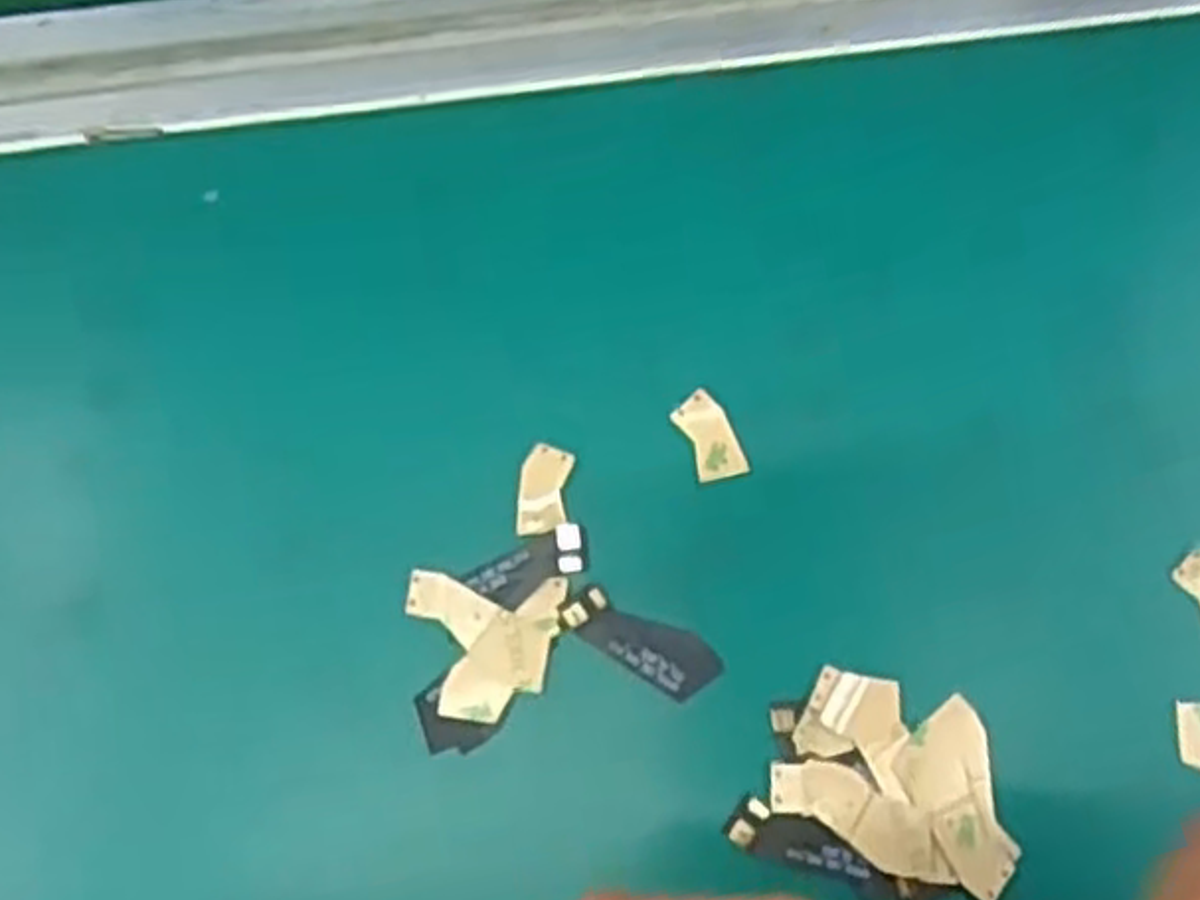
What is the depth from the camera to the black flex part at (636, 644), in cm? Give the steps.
Edge pixels: (573, 596), (710, 684)
Physical size across the view ≈ 3.6 cm
Apparent size = √((710 − 573)² + (684 − 596)²) = 163 px
Focal length ≈ 1320 px
Depth = focal length × physical size ÷ apparent size = 1320 × 3.6 ÷ 163 = 29.2 cm
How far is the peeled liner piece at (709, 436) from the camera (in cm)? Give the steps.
Edge pixels: (696, 389), (736, 477)
Physical size across the view ≈ 2.2 cm
Apparent size = √((736 − 696)² + (477 − 389)²) = 97 px
Depth = focal length × physical size ÷ apparent size = 1320 × 2.2 ÷ 97 = 29.9 cm
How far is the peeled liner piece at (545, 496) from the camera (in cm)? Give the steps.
Edge pixels: (546, 443), (534, 535)
Physical size across the view ≈ 2.1 cm
Apparent size = √((546 − 534)² + (535 − 443)²) = 93 px
Depth = focal length × physical size ÷ apparent size = 1320 × 2.1 ÷ 93 = 29.8 cm
